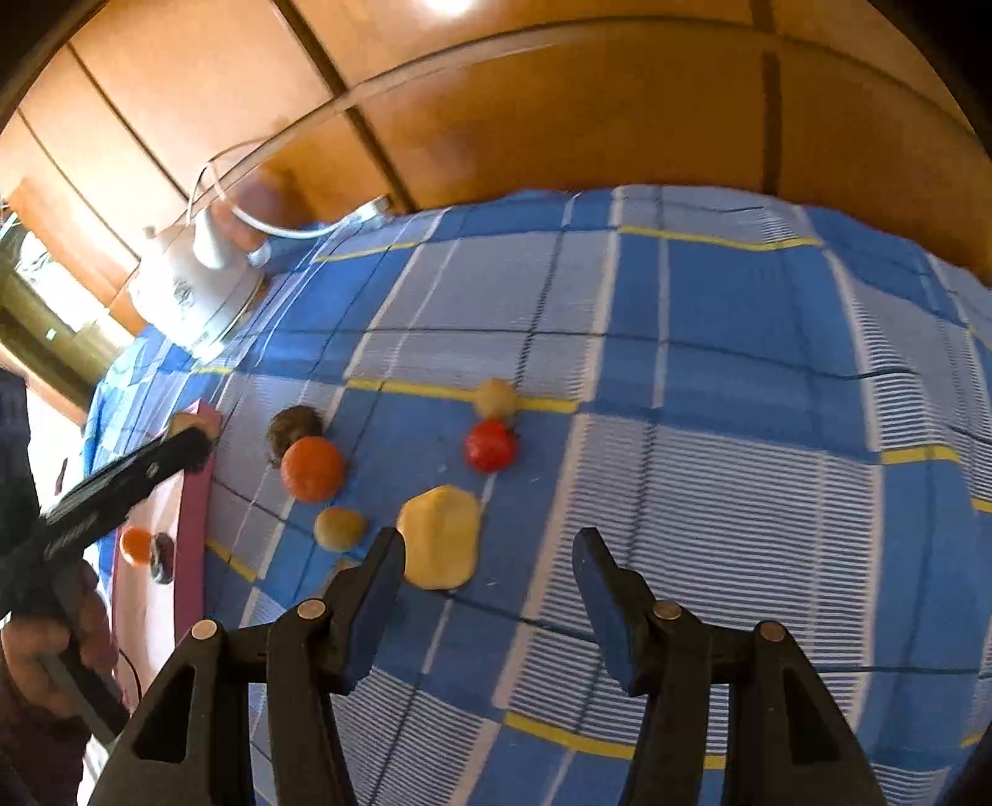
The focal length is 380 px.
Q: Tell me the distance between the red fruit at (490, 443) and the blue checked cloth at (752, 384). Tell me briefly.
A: My estimate is 14.3 cm.
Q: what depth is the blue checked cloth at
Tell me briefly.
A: Roughly 16.5 cm.
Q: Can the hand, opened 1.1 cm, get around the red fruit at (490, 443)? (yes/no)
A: No.
